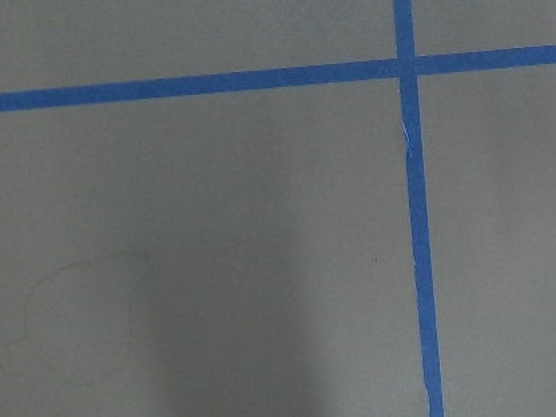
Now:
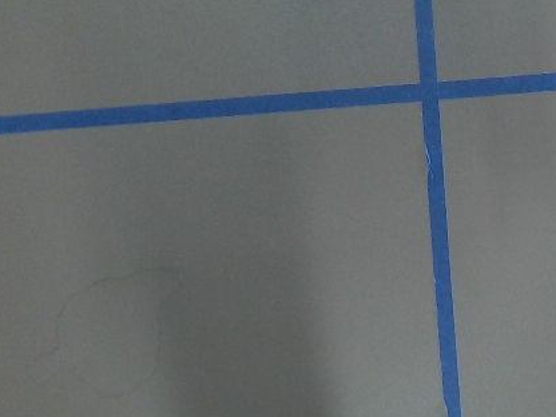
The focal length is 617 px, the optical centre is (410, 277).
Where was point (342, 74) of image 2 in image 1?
[317, 49]
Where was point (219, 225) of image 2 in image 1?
[192, 207]
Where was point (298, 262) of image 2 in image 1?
[274, 245]
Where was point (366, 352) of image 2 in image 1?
[345, 336]
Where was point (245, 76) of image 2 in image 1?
[216, 52]
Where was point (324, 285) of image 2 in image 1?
[300, 268]
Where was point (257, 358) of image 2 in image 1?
[232, 344]
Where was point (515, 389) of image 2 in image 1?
[497, 374]
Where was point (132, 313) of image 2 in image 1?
[104, 298]
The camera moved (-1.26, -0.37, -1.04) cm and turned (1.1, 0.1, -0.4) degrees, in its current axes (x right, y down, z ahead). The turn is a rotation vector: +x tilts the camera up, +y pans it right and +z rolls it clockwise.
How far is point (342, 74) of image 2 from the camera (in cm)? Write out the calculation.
Match in image 1: (317, 49)
Lens distortion: small
With the camera's turn undone = (317, 49) rotated by (-1.1, -0.1, 0.4) degrees = (318, 62)
Parallax in x = 318 - 342 = -24 px
Pixels from centre = 318 - 410 = -92 px
Depth = (focal length * move right - pixels from centre * move ahead) / parallax = (617 * (-1.26) - (-92) * (-1.04)) / (-24) = (-777.42 - 95.68) / (-24) = -873.1 / (-24) = 36.4 cm
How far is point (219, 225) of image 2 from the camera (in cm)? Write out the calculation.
Match in image 1: (192, 207)
Lens distortion: small
With the camera's turn undone = (192, 207) rotated by (-1.1, -0.1, 0.4) degrees = (192, 217)
Parallax in x = 192 - 219 = -27 px
Pixels from centre = 192 - 410 = -218 px
Depth = (focal length * move right - pixels from centre * move ahead) / parallax = (617 * (-1.26) - (-218) * (-1.04)) / (-27) = (-777.42 - 226.72) / (-27) = -1004.14 / (-27) = 37.2 cm
